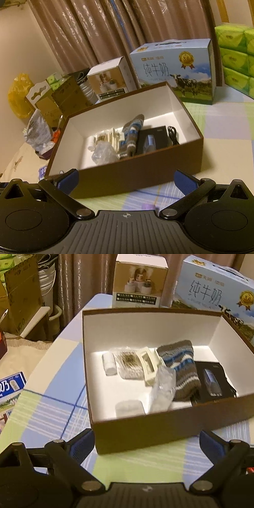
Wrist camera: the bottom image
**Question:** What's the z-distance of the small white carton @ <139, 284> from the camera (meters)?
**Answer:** ~0.44 m.

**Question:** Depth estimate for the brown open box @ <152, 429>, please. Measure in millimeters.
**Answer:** ~250 mm.

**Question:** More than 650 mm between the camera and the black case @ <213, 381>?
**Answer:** No.

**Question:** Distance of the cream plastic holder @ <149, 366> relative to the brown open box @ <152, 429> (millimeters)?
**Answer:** ~169 mm.

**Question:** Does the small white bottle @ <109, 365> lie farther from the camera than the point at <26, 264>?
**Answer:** No.

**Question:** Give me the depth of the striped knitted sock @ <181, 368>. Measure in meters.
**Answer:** ~0.36 m.

